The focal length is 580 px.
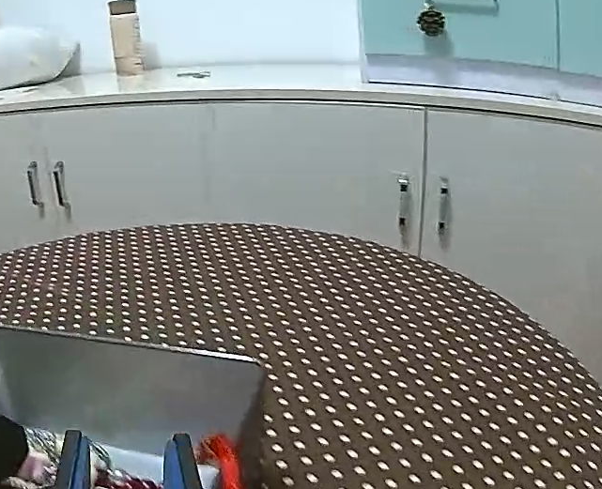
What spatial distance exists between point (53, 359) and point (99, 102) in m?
0.911

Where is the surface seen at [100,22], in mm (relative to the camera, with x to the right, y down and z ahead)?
(-514, -628, 1455)

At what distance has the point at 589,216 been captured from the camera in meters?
0.941

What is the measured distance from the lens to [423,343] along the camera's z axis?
1.192 feet

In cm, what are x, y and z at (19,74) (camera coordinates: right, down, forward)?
(-70.2, -46.3, 134.0)

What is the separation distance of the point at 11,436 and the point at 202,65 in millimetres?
1421

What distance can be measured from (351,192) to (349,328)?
66.4 centimetres

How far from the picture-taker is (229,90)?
100.2 cm

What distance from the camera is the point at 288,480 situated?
255 mm

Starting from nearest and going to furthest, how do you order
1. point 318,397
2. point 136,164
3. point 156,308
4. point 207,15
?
point 318,397 < point 156,308 < point 136,164 < point 207,15

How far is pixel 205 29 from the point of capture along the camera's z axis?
141.1 cm

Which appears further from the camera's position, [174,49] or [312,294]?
[174,49]

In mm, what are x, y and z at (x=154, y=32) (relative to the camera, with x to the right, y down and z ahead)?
(-358, -571, 1441)

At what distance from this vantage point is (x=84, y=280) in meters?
0.443

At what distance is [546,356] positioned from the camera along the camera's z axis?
13.77 inches

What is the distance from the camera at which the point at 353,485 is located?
251mm

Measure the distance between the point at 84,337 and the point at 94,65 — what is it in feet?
4.790

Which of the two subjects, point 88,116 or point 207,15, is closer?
point 88,116

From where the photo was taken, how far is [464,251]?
3.335ft

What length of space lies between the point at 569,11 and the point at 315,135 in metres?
0.540

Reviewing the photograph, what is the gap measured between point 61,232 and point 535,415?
43.54 inches

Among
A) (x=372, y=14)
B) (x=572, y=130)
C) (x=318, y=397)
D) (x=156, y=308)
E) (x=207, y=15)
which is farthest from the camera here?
(x=207, y=15)

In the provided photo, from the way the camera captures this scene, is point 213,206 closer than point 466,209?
No
